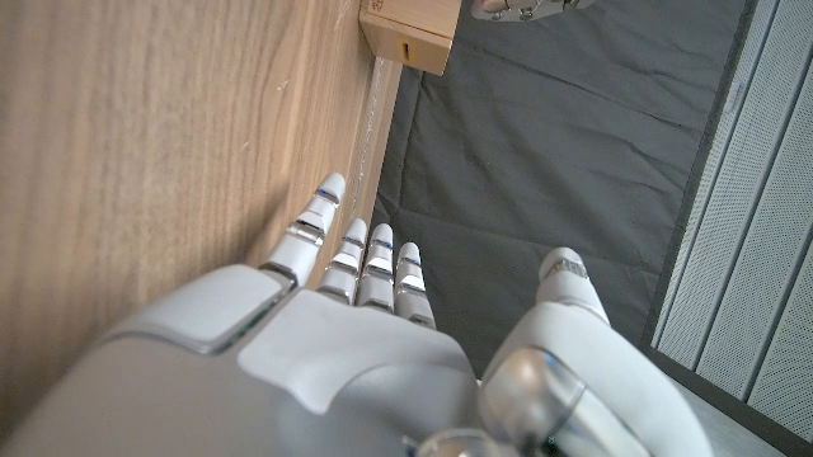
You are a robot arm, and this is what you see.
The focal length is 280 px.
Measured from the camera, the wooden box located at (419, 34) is 10 in away.
